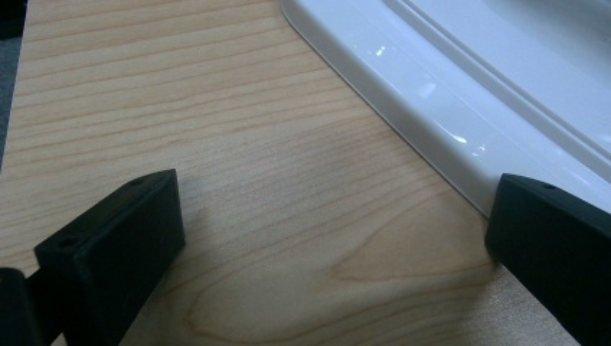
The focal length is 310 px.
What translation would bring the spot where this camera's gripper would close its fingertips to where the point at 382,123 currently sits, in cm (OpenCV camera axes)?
(1.8, -2.5, 0.3)

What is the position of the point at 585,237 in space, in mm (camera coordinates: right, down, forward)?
(55, 13, 60)

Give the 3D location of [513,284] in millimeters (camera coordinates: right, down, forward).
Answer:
(63, 33, 92)

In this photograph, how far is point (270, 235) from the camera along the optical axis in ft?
0.32

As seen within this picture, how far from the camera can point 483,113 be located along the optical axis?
109mm

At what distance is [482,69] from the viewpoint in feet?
0.40

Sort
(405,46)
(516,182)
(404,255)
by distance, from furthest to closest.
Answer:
(405,46) → (404,255) → (516,182)

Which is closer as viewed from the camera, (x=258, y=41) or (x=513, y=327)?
(x=513, y=327)

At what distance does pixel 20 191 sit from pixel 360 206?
0.11m

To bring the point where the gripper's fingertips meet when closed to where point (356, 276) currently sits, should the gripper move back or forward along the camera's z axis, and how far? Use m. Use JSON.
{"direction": "back", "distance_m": 0.020}

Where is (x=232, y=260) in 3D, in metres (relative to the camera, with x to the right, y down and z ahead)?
(-0.022, 0.026, 0.094)

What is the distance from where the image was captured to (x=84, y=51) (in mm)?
128

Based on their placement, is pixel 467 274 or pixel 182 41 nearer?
pixel 467 274

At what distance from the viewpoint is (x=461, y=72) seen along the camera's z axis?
0.12 meters

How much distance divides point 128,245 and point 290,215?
0.05 m

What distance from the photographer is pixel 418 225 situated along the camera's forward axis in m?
0.10

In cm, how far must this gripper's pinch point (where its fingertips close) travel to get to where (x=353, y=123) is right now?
2.6

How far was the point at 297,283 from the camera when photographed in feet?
0.30

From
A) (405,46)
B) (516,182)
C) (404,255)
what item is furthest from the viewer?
(405,46)

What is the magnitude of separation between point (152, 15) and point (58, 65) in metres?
0.04

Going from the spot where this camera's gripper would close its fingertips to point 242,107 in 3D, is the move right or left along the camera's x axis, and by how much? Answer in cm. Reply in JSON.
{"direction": "left", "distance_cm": 3.4}

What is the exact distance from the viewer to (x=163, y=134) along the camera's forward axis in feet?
0.37

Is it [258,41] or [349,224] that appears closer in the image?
[349,224]

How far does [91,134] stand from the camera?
111 mm

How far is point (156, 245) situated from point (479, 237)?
0.306ft

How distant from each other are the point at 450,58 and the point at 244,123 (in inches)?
3.39
